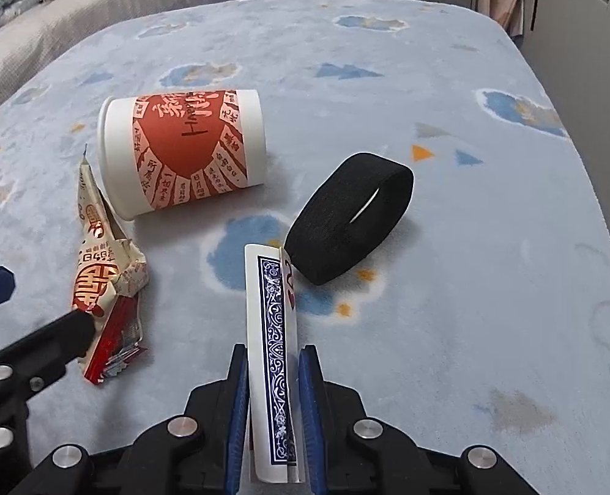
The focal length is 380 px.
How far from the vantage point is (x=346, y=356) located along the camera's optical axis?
0.146 meters

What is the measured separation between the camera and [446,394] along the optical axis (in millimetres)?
131

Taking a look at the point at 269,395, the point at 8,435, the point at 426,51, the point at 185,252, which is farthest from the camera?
the point at 426,51

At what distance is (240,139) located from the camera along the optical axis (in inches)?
6.82

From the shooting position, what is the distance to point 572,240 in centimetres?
17.1

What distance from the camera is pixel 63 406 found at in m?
0.135

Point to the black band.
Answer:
(350, 220)

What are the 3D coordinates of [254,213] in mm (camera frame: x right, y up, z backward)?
(-27, 18, -199)

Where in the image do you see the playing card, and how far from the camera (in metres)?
(271,342), 0.116 metres

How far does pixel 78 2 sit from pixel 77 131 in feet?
2.131

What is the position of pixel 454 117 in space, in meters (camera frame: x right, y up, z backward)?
(0.109, 0.094, -0.245)

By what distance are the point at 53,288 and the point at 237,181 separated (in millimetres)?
122

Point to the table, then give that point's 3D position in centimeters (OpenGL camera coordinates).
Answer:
[487,232], at (9.5, 0.8, -17.9)

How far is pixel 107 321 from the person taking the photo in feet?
0.453

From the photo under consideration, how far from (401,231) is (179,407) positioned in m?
0.131

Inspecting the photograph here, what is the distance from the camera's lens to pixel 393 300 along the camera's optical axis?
16.0 centimetres

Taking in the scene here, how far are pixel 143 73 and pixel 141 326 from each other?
0.312 metres

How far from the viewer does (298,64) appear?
12.40 inches

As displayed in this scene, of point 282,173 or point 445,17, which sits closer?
point 282,173

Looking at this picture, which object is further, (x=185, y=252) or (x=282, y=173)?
(x=282, y=173)
